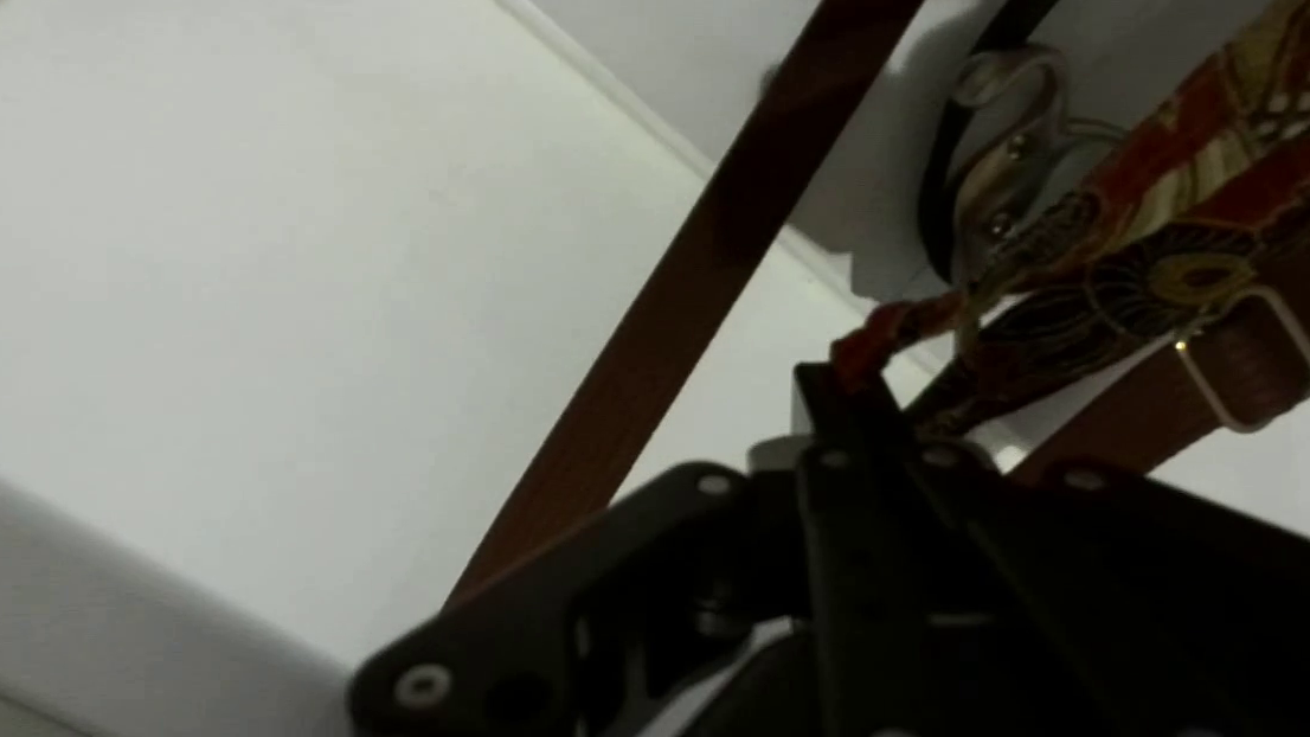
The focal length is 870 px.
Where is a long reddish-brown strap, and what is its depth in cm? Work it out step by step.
Location: (762, 164)
Opposite edges: (687, 219), (758, 264)
Span in pixels = √((758 - 687)² + (264 - 219)²) = 84 px
Real span ≈ 1.9 cm
Depth = focal length × real span / span in pixels = 870 × 1.9 / 84 = 19.7 cm
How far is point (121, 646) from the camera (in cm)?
22.4
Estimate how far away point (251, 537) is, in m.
0.223
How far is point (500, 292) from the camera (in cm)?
21.5
